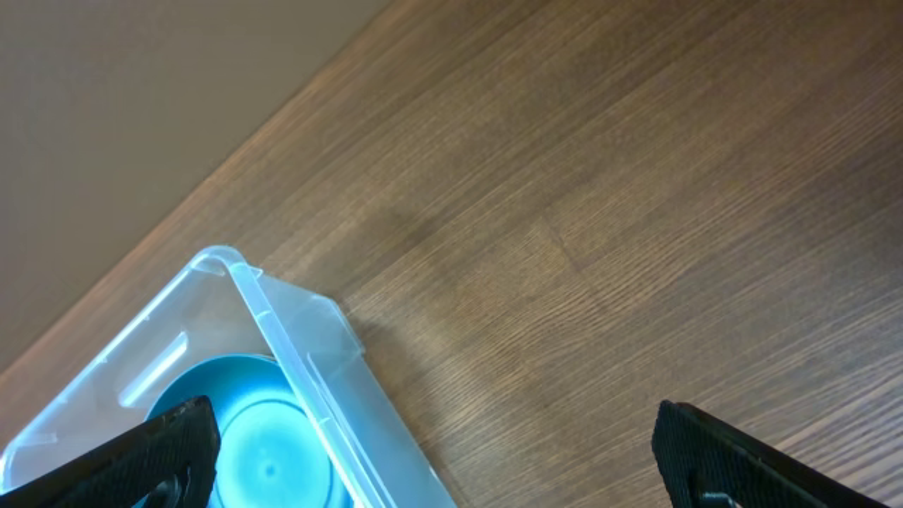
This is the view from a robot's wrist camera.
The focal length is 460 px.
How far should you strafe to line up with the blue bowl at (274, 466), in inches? 6 inches to the left to line up with the blue bowl.
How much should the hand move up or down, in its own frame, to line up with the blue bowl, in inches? I'd say 10 inches down.
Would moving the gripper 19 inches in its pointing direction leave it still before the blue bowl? no
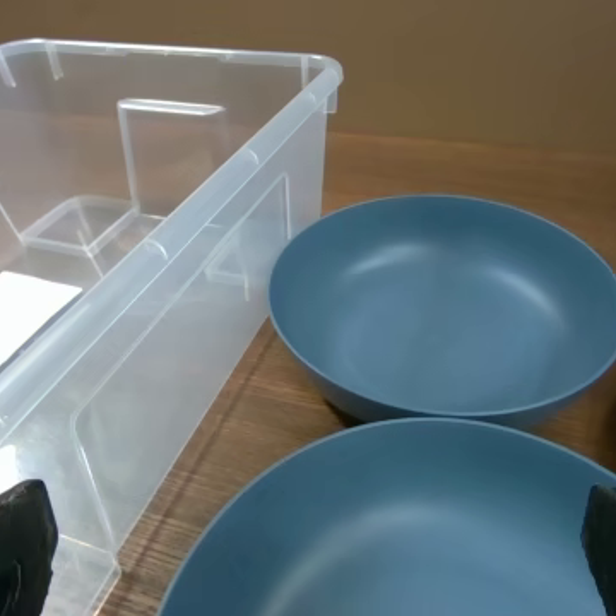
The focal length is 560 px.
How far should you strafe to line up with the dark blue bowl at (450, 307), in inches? 3 inches to the right to line up with the dark blue bowl at (450, 307).
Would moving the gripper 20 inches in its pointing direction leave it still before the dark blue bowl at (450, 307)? no
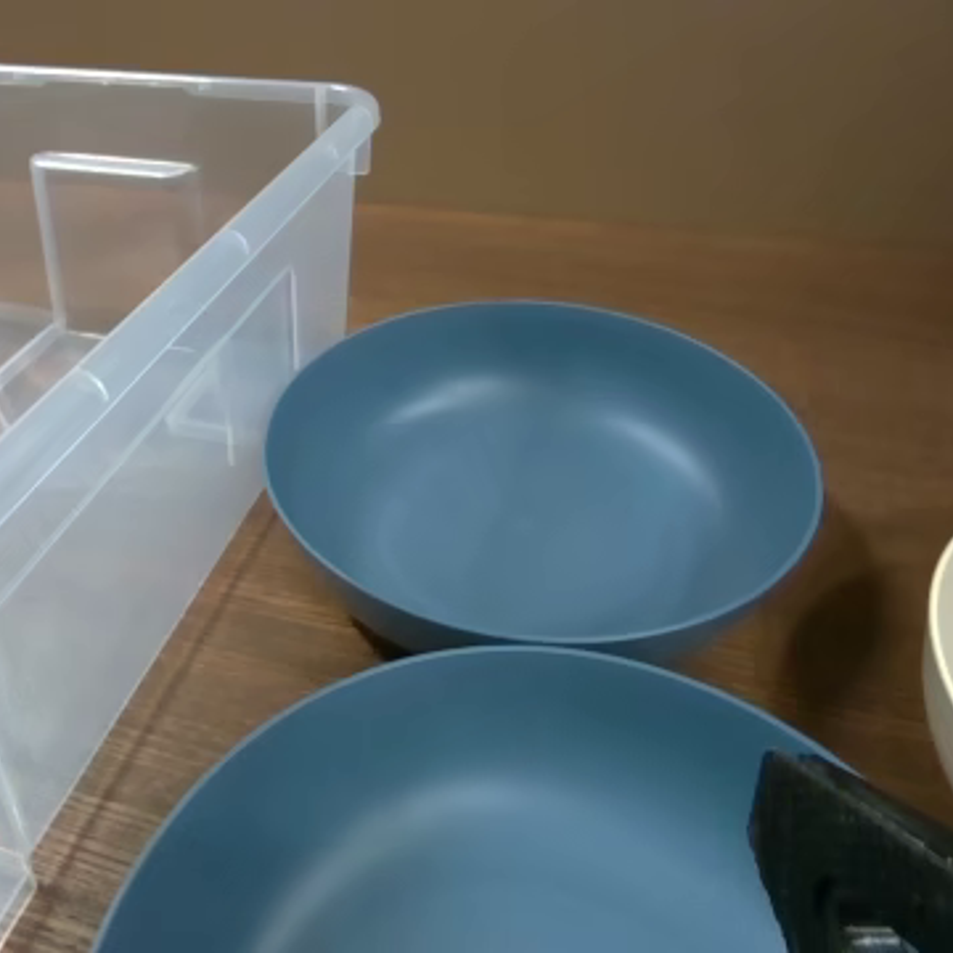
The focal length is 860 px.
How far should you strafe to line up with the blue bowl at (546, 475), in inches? 3 inches to the right to line up with the blue bowl at (546, 475).
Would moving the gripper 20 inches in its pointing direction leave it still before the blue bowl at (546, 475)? no
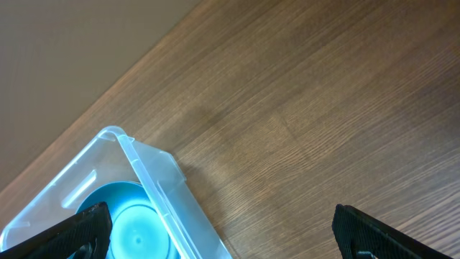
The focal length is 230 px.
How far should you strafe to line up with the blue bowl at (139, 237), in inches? 6 inches to the left to line up with the blue bowl.
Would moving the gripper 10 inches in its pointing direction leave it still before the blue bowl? no
